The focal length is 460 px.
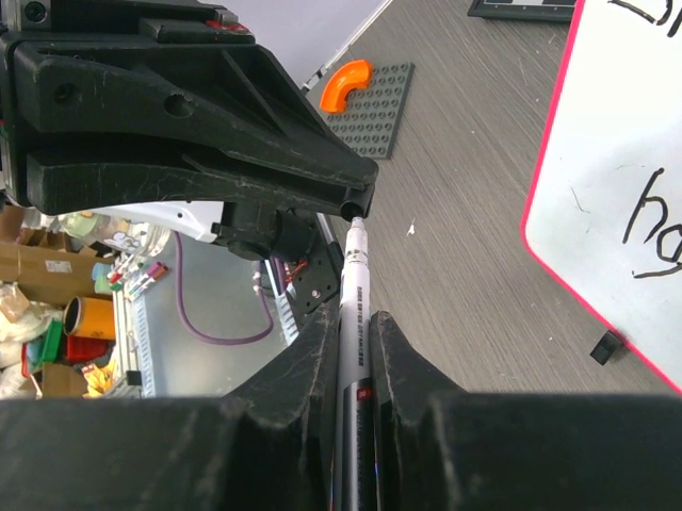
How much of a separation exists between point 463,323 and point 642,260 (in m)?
0.195

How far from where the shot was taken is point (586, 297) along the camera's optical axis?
0.362m

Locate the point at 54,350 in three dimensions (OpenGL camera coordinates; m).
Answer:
(-1.561, -0.523, -2.578)

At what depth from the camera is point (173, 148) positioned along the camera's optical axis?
0.587 feet

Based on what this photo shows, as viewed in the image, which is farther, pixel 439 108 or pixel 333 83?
pixel 333 83

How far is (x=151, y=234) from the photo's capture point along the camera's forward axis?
94.1cm

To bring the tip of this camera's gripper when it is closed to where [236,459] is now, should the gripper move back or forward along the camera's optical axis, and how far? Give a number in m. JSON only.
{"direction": "back", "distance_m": 0.108}

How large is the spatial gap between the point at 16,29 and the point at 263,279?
562 mm

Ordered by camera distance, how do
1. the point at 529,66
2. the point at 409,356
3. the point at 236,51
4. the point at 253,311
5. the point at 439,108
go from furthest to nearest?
the point at 253,311, the point at 439,108, the point at 529,66, the point at 236,51, the point at 409,356

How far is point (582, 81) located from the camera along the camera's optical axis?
0.929ft

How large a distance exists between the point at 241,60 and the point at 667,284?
0.287 meters

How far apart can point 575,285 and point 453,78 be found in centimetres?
29.7

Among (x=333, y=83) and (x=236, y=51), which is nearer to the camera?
(x=236, y=51)

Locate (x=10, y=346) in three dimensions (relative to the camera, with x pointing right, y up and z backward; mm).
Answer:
(-1829, -506, -2620)

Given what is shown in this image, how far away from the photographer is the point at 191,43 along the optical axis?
18.3cm

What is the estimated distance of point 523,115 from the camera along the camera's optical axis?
1.532 ft

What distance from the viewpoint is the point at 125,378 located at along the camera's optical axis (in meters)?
0.872

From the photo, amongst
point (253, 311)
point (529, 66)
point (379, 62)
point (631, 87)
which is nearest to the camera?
point (631, 87)

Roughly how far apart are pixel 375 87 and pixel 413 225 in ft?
0.688

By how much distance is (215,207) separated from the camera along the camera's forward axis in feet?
1.694

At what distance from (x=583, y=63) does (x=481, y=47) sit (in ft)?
0.898

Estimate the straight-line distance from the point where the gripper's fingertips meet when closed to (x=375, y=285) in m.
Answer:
0.403

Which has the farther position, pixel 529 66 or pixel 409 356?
pixel 529 66

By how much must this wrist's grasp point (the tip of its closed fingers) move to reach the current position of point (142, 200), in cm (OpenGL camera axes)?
(-8.1, 4.1, -3.1)

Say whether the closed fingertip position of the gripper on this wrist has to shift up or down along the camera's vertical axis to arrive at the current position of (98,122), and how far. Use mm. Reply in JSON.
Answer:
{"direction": "up", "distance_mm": 62}

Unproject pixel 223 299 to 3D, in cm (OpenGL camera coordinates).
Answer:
(-19.0, -7.2, -75.7)

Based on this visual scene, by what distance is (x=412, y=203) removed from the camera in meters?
0.540
